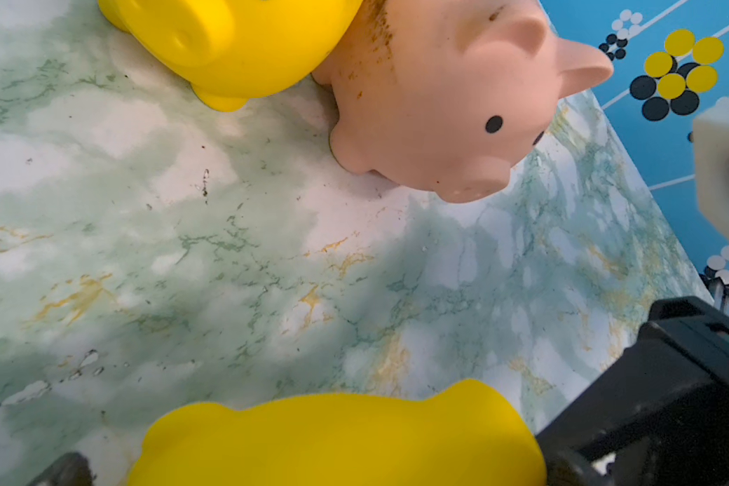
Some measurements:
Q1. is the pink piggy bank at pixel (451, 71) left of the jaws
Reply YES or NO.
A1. NO.

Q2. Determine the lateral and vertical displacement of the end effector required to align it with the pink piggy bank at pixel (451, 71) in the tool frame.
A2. 5.4 centimeters to the right, 5.1 centimeters up.

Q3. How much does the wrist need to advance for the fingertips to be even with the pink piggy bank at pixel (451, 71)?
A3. 12.6 centimeters.

